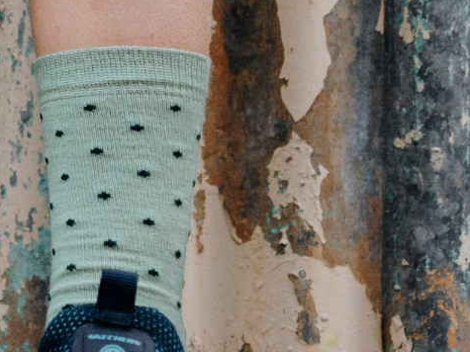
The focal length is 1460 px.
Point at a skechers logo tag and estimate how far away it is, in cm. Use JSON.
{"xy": [108, 344], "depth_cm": 60.5}
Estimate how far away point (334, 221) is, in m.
0.788
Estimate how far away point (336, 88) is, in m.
0.788
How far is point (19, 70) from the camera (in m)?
0.795
